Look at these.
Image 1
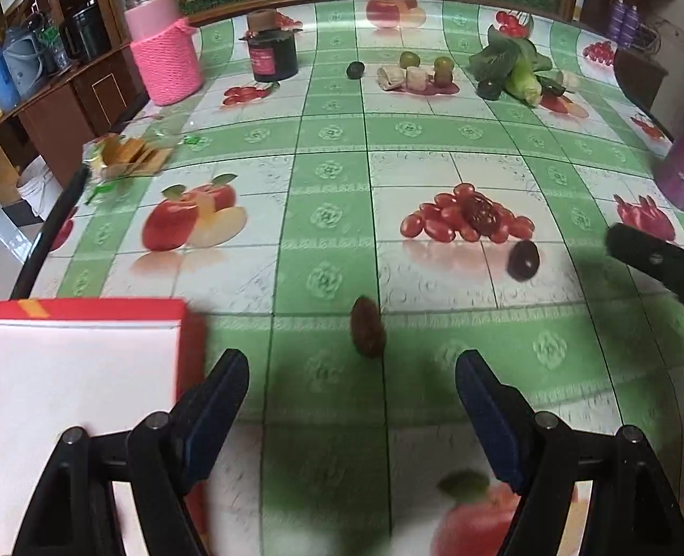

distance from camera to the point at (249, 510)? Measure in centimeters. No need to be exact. 12 cm
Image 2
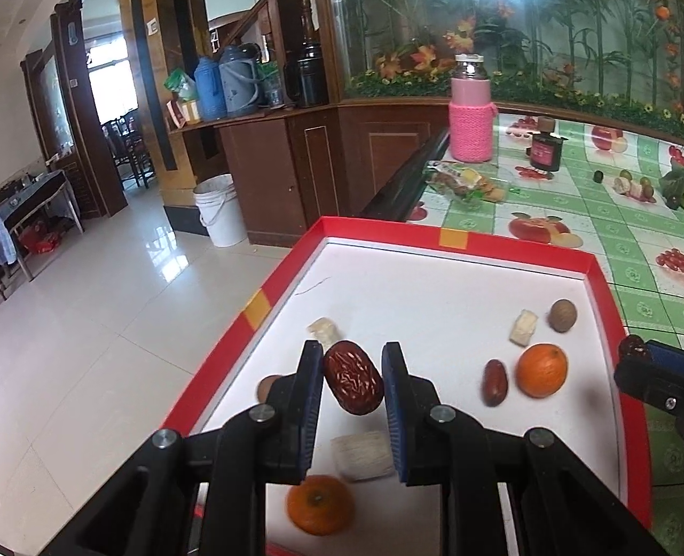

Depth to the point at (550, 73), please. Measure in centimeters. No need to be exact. 96 cm
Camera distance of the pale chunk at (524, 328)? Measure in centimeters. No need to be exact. 19 cm
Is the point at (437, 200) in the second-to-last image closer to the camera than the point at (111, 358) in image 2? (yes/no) yes
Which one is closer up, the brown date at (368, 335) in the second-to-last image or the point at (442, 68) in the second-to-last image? the brown date at (368, 335) in the second-to-last image
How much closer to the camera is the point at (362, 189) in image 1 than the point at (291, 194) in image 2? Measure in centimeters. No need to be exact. 133 cm
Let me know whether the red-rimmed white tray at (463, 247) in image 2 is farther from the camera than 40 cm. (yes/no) no
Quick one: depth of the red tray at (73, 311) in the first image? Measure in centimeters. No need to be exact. 15 cm
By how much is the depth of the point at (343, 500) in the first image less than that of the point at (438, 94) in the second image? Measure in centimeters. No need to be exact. 106 cm
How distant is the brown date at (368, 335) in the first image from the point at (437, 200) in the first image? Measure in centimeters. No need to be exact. 11 cm
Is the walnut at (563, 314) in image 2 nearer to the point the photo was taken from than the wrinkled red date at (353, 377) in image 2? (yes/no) no
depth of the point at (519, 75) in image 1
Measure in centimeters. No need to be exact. 28 cm
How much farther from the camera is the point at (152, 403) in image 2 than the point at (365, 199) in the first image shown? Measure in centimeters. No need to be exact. 82 cm
